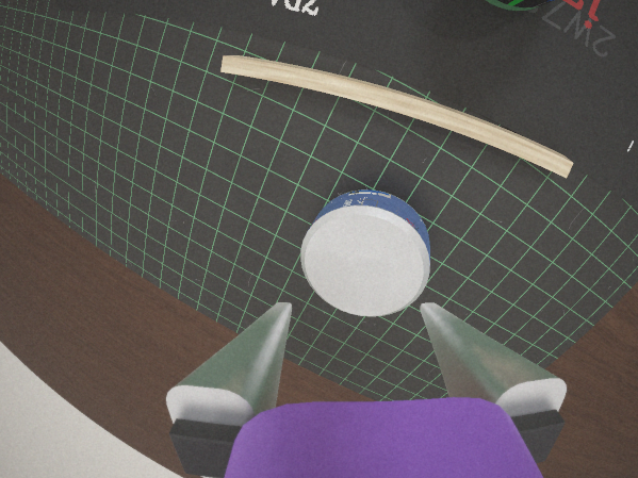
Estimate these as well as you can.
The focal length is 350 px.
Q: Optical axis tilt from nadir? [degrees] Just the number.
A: 33
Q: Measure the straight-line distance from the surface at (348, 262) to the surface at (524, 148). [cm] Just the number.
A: 13
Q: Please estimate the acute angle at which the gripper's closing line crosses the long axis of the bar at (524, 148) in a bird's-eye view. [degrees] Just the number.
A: 12
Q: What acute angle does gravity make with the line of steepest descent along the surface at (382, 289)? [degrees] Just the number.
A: 90
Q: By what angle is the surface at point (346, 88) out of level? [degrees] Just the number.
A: 0
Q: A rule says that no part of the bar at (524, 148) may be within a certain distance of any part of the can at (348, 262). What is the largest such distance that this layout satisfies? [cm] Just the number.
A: 5
